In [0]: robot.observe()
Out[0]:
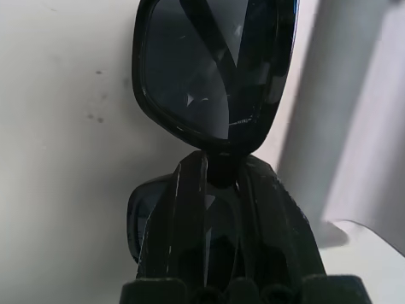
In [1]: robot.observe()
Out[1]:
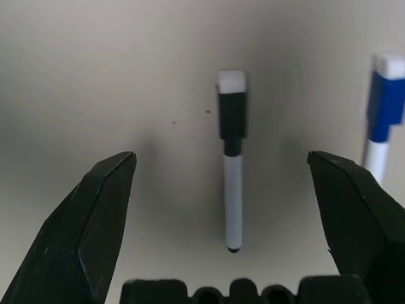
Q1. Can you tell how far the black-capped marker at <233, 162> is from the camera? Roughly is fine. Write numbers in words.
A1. Sixteen centimetres

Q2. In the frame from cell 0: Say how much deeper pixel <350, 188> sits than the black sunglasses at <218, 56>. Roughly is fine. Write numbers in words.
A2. Thirteen centimetres

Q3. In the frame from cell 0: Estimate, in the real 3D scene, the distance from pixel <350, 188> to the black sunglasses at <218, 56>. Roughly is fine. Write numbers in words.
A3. Eighteen centimetres

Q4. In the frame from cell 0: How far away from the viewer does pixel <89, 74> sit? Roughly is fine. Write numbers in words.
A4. Fifteen centimetres

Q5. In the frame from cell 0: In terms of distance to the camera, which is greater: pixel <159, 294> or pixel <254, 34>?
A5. Pixel <254, 34>

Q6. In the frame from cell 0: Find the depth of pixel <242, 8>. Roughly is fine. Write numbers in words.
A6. Ten centimetres

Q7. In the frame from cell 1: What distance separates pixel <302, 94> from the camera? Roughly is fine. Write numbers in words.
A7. Fifteen centimetres

